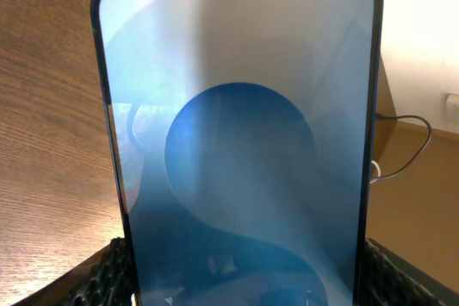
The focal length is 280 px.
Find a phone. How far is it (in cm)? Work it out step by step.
Position in the image: (238, 78)
Opposite edges: (113, 155), (370, 155)
Apparent size = 370 - 113 = 257 px
True size: about 7.7 cm
Distance from the camera = focal length * true size / apparent size = 280 * 7.7 / 257 = 8.4 cm
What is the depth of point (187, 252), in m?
0.090
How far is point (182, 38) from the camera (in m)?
0.076
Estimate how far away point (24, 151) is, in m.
0.207
